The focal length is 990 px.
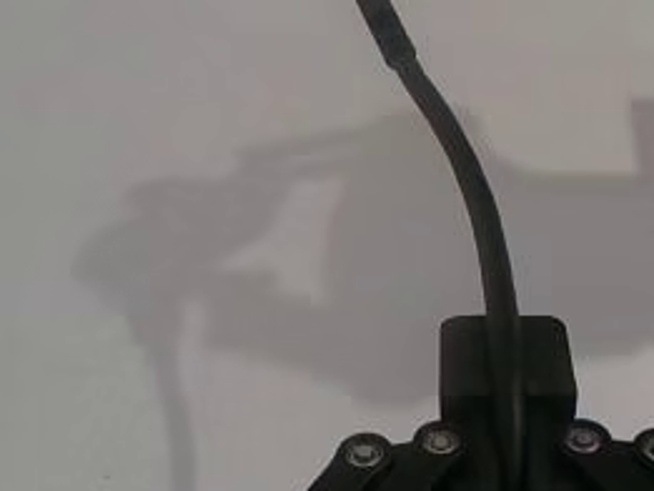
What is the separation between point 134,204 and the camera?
1.096 ft

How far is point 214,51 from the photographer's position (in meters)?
0.367

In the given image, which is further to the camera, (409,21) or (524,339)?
(409,21)

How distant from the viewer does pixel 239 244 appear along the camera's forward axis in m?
0.321

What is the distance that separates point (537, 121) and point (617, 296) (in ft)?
0.236

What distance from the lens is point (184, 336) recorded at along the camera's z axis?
0.307m

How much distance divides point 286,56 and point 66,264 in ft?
0.351

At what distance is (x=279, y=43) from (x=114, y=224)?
0.091m

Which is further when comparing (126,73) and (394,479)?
(126,73)

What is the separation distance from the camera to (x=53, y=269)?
325 millimetres

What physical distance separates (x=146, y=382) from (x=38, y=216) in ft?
0.233

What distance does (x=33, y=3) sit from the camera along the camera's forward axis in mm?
387

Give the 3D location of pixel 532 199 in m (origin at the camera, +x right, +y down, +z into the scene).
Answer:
(0.067, -0.015, 0.317)

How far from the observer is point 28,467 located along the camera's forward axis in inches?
11.60

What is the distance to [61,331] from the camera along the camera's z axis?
316 mm

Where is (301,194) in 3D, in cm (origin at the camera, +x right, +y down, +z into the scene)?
(-0.7, -1.7, 32.9)

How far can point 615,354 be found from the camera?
11.23 inches

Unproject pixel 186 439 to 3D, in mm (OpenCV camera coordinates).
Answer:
(-39, 56, 290)

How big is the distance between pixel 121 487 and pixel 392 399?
0.080m

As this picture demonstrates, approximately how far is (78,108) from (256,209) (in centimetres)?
7.8
